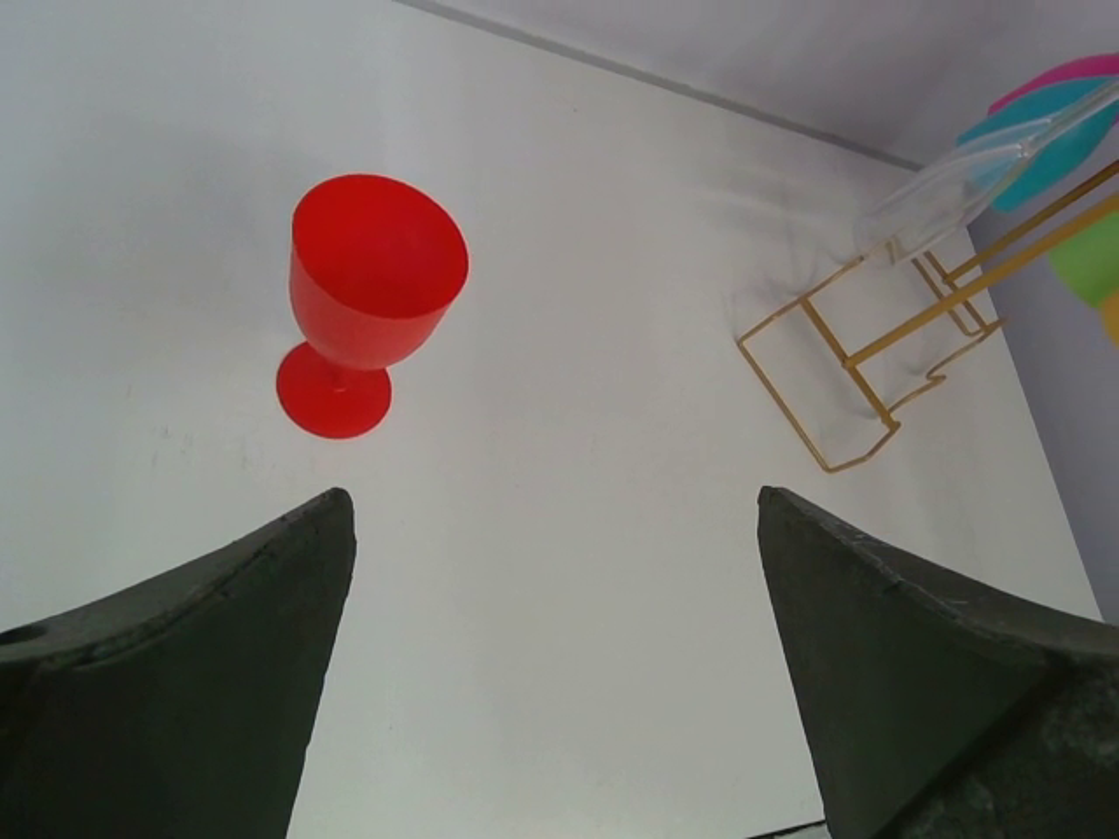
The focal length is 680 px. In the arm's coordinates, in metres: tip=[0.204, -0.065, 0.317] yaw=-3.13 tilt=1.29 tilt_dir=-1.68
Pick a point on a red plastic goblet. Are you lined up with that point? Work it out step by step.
Red plastic goblet: at (378, 254)
Where the gripper would land, going straight down: (351, 631)
Error right in the image: about -0.025 m (measured in the arm's xy plane; from this camera angle, the point appears right of the landing spot)
Error up in the image: about 0.177 m
Image right, in the arm's axes = (cos(yaw), sin(yaw)) = (cos(-3.13), sin(-3.13)) = (-1.000, -0.012)
Image up, in the arm's axes = (-sin(yaw), cos(yaw)) = (0.012, -1.000)
Move = error right * image right + error up * image up = -0.025 * (-1.000, -0.012) + 0.177 * (0.012, -1.000) = (0.027, -0.177) m
Target = tip + move = (0.204, -0.065) + (0.027, -0.177) = (0.231, -0.242) m
Length of the move = sqrt(0.027^2 + (-0.177)^2) = 0.179 m
Lined up (within 0.02 m)? 0.179 >= 0.02, so no
